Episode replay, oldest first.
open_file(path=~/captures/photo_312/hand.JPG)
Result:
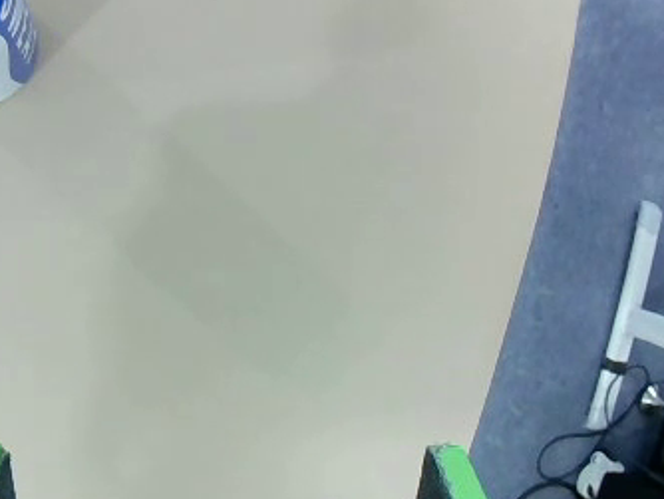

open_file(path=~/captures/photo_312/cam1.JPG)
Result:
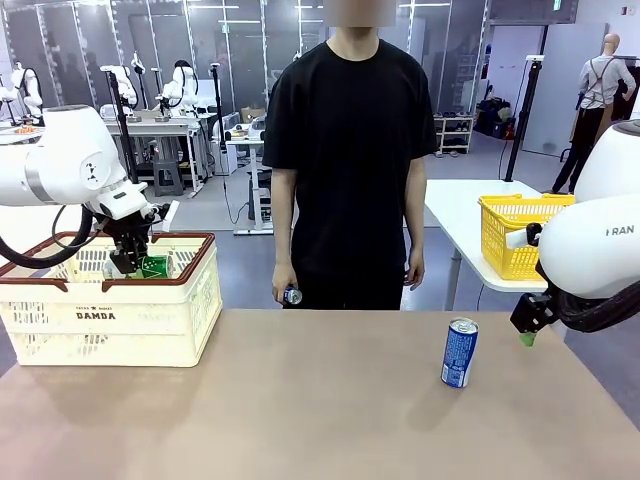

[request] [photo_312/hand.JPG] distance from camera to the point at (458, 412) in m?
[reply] Its depth is about 0.38 m.
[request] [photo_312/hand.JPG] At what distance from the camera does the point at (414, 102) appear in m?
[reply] Depth: 0.36 m.
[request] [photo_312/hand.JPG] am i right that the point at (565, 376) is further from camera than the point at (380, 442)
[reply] Yes.
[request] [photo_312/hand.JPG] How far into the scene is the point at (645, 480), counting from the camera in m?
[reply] 1.45 m or so.
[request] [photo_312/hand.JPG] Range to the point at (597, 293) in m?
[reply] Estimated at 1.53 m.
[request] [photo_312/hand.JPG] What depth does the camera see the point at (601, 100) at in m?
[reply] Somewhere near 1.47 m.
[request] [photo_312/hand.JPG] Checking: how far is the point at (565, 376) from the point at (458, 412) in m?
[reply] Looks like 1.25 m.
